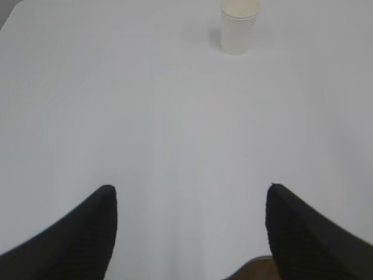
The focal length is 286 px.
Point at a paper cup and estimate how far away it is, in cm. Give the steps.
Position in the image: (239, 26)
Edges: (221, 26), (253, 28)
Span in the image = √((253 − 221)² + (28 − 26)²) = 32 px
Actual span ≈ 5.5 cm
Distance from the camera = focal length × actual span ÷ span in the image = 286 × 5.5 ÷ 32 = 49.2 cm
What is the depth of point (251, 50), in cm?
55.9
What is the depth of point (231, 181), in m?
0.384
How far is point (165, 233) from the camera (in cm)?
34.1
